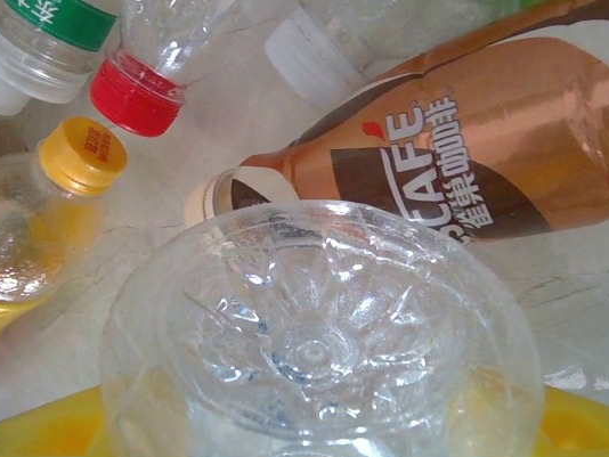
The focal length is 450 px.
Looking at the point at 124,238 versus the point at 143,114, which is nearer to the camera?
the point at 143,114

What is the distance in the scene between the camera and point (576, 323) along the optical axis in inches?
5.77

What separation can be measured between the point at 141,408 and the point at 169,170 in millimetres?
154

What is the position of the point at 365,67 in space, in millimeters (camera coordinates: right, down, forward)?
(18, -48, 133)

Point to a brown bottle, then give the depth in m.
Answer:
(484, 162), 0.100 m

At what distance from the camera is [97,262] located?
23.1 cm

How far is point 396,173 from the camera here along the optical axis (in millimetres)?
112

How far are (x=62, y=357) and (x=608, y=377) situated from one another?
25.5cm

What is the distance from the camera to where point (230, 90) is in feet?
0.634

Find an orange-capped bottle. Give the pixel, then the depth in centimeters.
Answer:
(81, 156), 17.3 centimeters

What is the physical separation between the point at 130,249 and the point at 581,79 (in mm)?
198

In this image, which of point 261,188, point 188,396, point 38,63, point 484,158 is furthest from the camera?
point 38,63

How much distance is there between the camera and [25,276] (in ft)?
0.663

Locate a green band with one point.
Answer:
(55, 0)

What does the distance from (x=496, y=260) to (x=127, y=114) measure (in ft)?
0.469

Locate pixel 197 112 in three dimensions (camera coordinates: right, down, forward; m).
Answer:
(-0.048, -0.052, 0.201)

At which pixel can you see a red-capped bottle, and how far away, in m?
(136, 94), 0.161 m

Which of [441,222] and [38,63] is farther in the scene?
[38,63]

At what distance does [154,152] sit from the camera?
212 mm

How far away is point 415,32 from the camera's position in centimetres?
12.7

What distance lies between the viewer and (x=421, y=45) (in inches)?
5.04
